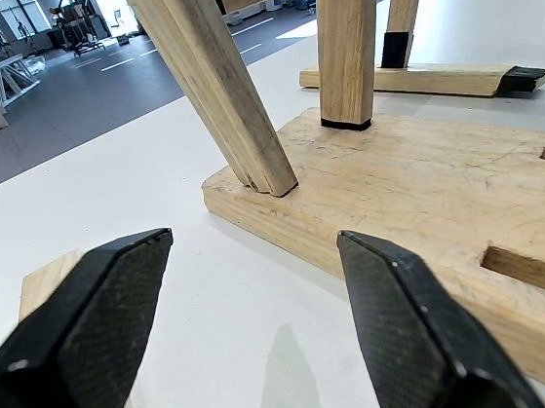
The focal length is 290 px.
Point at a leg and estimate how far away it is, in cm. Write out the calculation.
Pixel: (346, 27)
Edges: (319, 52), (373, 52)
Apparent size = 373 - 319 = 54 px
True size: about 3.8 cm
Depth = focal length * true size / apparent size = 290 * 3.8 / 54 = 20.4 cm
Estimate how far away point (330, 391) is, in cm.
11.9
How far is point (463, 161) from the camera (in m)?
0.169
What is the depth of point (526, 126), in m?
0.224
